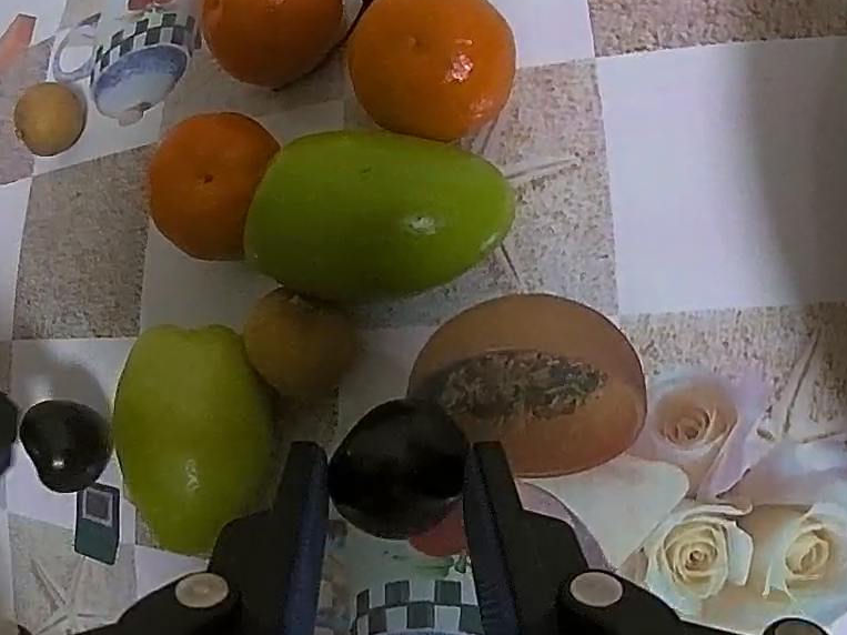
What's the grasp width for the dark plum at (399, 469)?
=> It measures about 2.7 centimetres.
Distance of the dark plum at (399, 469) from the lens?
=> About 11.7 centimetres.
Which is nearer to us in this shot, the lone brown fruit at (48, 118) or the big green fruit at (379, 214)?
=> The big green fruit, I think.
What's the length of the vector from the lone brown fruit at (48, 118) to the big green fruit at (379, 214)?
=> The distance is about 13.9 centimetres.
